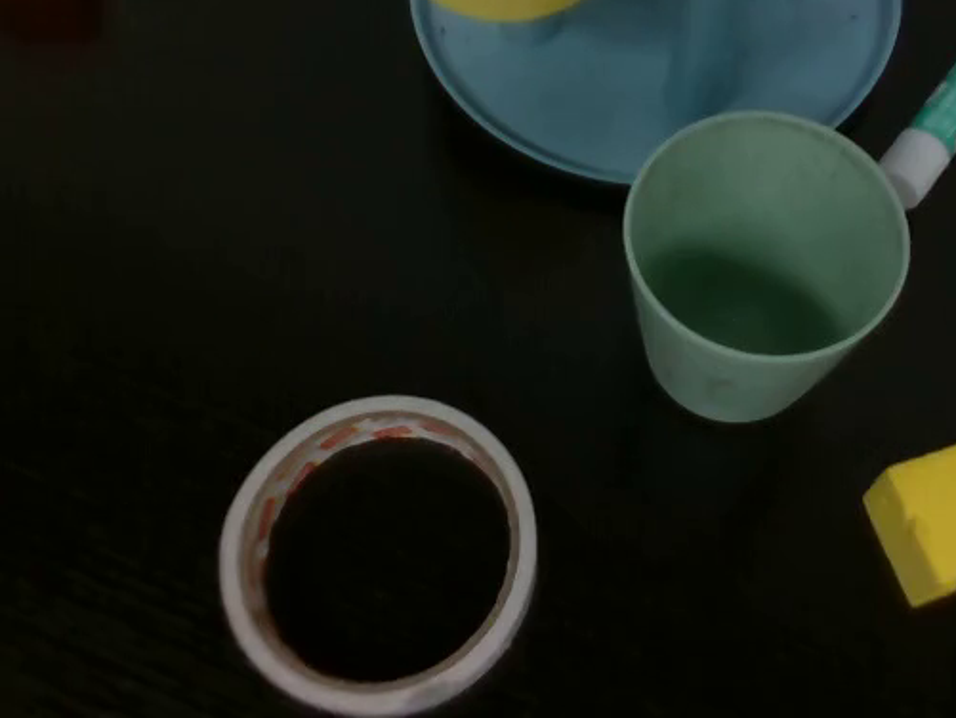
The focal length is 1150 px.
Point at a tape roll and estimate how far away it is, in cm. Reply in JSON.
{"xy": [353, 422], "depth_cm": 37.6}
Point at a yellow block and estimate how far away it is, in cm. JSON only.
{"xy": [926, 499], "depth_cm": 35.2}
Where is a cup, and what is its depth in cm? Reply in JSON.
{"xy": [766, 230], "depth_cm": 39.3}
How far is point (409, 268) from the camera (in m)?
0.420
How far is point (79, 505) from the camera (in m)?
0.372
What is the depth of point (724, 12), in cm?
40.8
